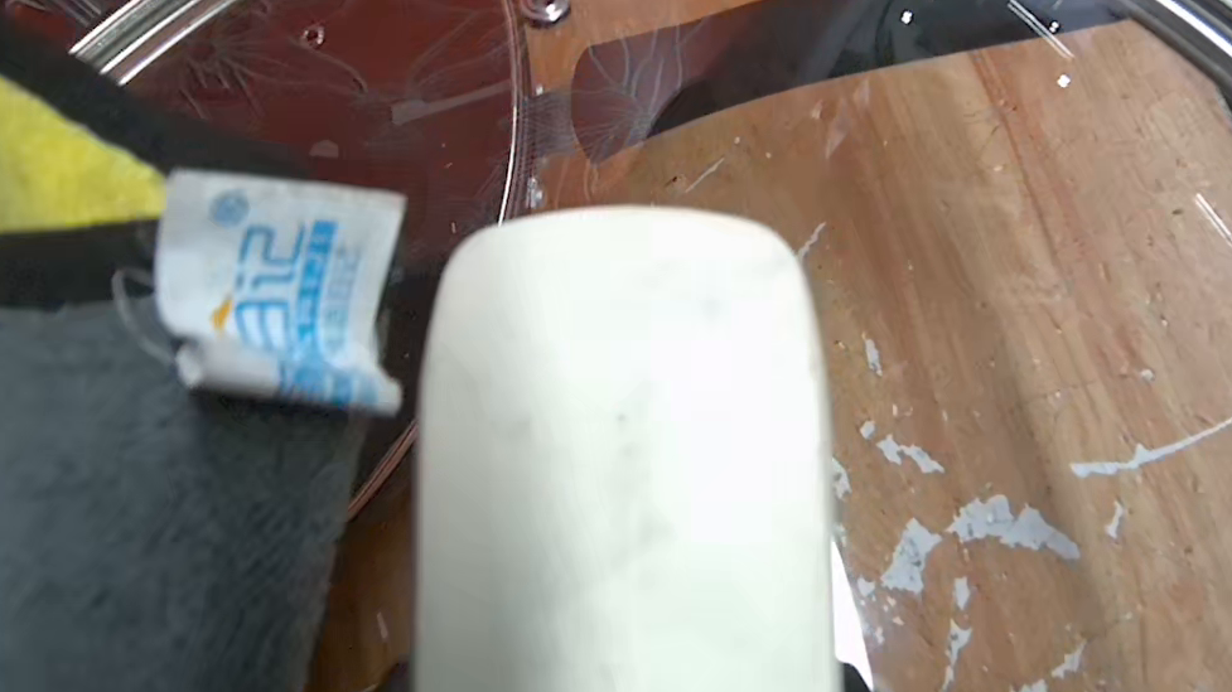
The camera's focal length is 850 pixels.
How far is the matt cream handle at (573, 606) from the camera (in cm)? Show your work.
Real size ≈ 3.8 cm
Endpoints: (416, 606), (831, 606)
Size in pixels = 831 - 416 = 415 px
Depth = focal length × real size / size in pixels = 850 × 3.8 / 415 = 7.8 cm
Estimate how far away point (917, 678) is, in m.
0.273
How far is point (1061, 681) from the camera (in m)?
0.260
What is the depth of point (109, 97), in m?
0.103
